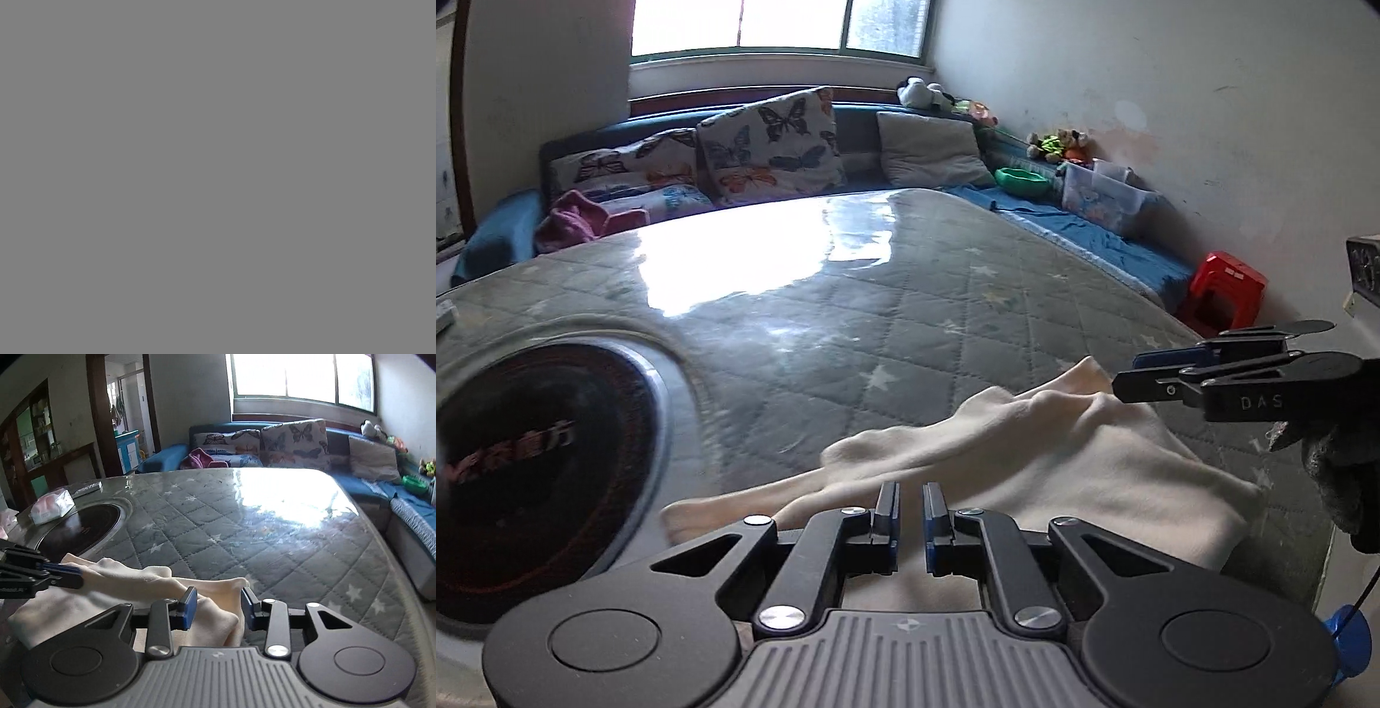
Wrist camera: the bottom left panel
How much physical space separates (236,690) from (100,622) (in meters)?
0.065

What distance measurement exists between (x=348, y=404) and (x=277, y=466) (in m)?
1.771

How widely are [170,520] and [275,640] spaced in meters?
0.320

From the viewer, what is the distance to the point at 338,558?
246 mm

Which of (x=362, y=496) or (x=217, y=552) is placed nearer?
(x=217, y=552)

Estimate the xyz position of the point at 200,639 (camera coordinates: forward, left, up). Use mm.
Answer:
(149, 14, -77)

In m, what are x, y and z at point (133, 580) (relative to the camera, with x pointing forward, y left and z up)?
(0.208, 0.093, -0.041)

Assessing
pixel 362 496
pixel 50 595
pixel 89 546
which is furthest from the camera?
pixel 362 496

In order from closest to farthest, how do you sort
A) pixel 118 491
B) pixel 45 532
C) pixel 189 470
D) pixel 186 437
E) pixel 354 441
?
pixel 45 532 → pixel 118 491 → pixel 189 470 → pixel 354 441 → pixel 186 437

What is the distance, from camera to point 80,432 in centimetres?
187.6

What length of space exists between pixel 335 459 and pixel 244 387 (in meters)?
1.511

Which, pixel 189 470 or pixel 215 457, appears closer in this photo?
pixel 189 470

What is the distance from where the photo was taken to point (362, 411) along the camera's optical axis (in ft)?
5.818

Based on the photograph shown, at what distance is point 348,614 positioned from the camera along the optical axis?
0.576ft

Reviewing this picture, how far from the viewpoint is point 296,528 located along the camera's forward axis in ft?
1.008

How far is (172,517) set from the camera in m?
0.363

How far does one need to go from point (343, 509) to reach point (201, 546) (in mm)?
293

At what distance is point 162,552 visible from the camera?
284 mm

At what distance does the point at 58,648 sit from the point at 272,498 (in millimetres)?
408

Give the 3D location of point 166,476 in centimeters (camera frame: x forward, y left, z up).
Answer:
(57.5, 15.6, 20.1)

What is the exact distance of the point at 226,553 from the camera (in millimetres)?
273

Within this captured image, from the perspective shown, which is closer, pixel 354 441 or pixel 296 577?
pixel 296 577

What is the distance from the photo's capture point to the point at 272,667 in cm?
4.6
